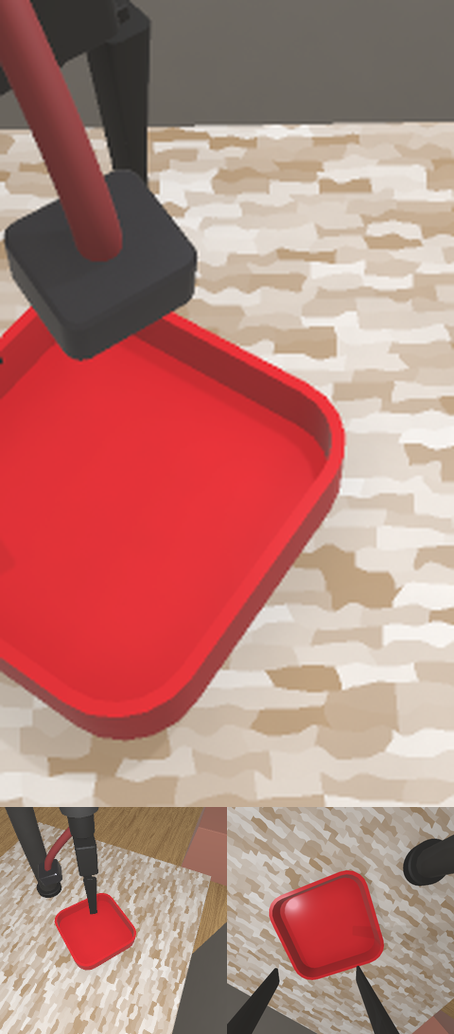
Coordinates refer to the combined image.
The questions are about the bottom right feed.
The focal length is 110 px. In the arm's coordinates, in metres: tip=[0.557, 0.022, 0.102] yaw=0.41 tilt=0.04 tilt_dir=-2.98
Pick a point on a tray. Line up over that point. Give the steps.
Tray: pixel (328, 926)
Going straight down, the gripper lands at: (326, 926)
Offset right in the picture ≈ 0.005 m
Offset up in the picture ≈ 0.002 m
Picture right, in the arm's axes = (cos(yaw), sin(yaw)) = (cos(0.41), sin(0.41)) = (0.917, 0.399)
Picture up, in the arm's axes = (-sin(yaw), cos(yaw)) = (-0.399, 0.917)
Move = offset right * picture right + offset up * picture up = 0.005 * (0.917, 0.399) + 0.002 * (-0.399, 0.917) = (0.004, 0.004) m
New position = tip + move = (0.557, 0.022) + (0.004, 0.004) = (0.561, 0.026) m
Length of the move = sqrt(0.004^2 + 0.004^2) = 0.006 m
Lined up before moving (within 0.02 m)? 0.006 < 0.02, so yes
